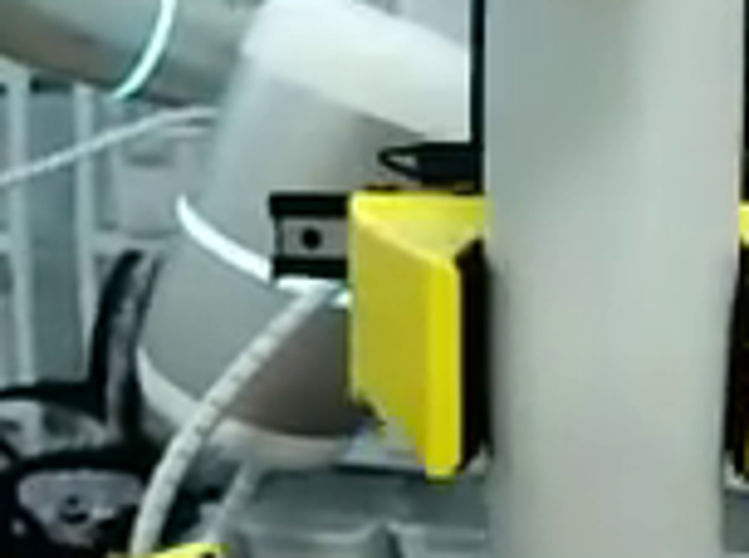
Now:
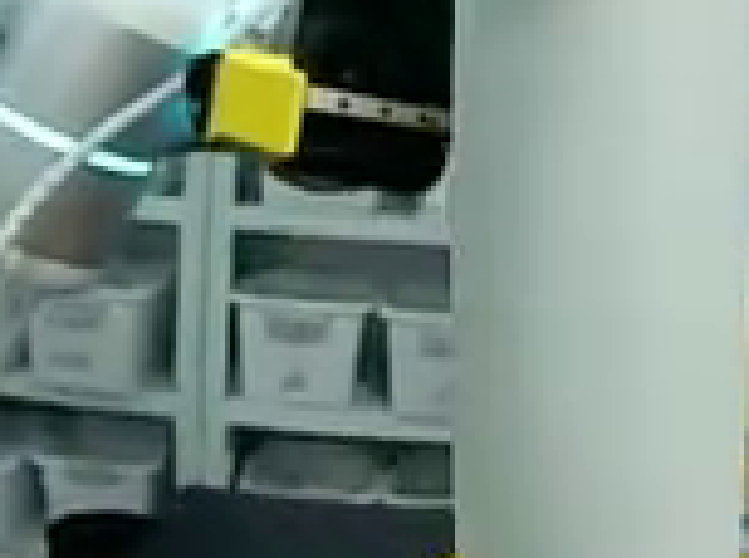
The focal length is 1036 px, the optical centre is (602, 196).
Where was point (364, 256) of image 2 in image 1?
out of view
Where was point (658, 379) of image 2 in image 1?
moved
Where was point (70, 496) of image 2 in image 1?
out of view
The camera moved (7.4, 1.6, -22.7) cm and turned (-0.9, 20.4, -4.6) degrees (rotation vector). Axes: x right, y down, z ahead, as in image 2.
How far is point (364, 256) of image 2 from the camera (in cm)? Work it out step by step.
Match in image 1: out of view, so can't triangulate
Depth ≈ 240.5 cm
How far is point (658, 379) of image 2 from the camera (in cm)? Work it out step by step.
Match in image 1: it moved, so can't triangulate
Depth ≈ 7.9 cm
